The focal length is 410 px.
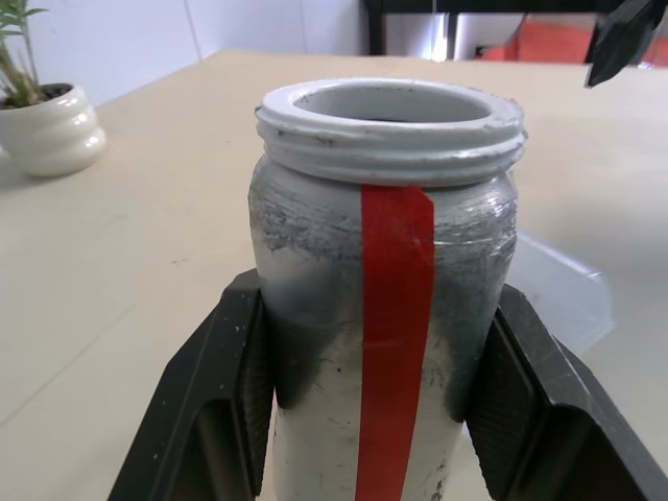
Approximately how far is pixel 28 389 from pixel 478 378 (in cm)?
26.4

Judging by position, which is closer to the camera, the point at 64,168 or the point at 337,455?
the point at 337,455

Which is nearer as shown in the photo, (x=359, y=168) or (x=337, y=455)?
(x=359, y=168)

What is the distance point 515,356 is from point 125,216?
38.4 cm

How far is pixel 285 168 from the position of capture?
0.062 meters

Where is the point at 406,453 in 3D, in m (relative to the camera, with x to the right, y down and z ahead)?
(0.013, 0.037, 0.075)

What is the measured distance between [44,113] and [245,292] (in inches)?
18.72

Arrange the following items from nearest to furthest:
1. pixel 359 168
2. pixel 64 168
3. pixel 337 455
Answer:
pixel 359 168
pixel 337 455
pixel 64 168

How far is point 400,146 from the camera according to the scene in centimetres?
5.4

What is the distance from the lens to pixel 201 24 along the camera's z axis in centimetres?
72.5

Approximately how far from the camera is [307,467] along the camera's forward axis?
82 millimetres

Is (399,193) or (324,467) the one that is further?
(324,467)

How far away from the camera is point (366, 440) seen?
0.073m

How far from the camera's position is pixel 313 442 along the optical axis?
0.077 meters

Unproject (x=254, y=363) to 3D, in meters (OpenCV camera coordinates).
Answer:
(-0.013, 0.018, 0.067)

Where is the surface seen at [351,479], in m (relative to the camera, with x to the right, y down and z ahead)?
(0.003, 0.044, 0.079)

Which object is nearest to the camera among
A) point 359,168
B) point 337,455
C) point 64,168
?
point 359,168

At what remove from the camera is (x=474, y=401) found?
3.03 inches

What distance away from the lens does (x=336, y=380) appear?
67 millimetres

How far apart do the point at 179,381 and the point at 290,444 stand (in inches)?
1.29

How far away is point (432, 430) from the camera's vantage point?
0.074 m

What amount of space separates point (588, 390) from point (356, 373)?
0.034 metres

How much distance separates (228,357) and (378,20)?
3.835 ft
